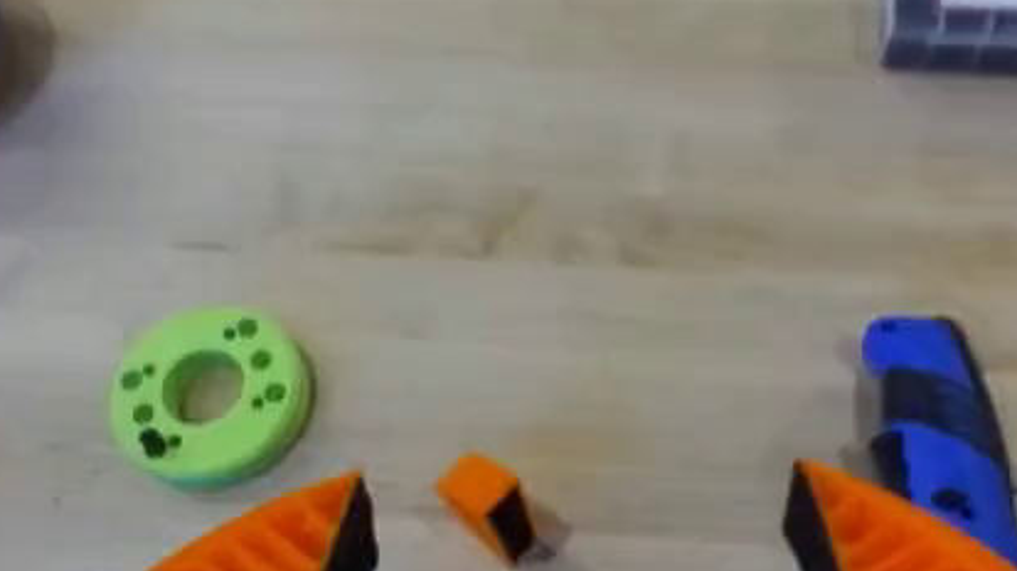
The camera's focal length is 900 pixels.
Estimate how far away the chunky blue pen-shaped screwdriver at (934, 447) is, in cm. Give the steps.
Physical span ≈ 5.4 cm
Edge pixels: (870, 465), (1001, 429)
Span in pixels = √((1001 − 870)² + (465 − 429)²) = 136 px
Depth = focal length × physical span / span in pixels = 900 × 5.4 / 136 = 35.7 cm
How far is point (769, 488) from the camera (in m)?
0.403
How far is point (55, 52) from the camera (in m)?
0.521
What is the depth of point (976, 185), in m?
0.459
